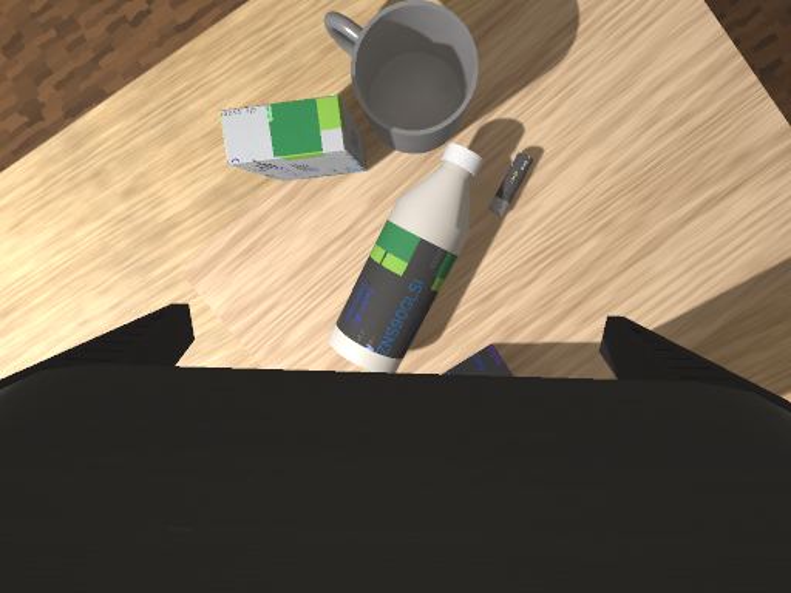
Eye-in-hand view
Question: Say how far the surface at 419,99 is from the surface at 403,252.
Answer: ~133 millimetres

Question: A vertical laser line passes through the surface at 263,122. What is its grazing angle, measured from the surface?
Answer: ~90 deg

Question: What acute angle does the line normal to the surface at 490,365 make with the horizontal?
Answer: ~27 deg

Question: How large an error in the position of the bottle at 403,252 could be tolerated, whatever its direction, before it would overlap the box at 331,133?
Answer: ~36 millimetres

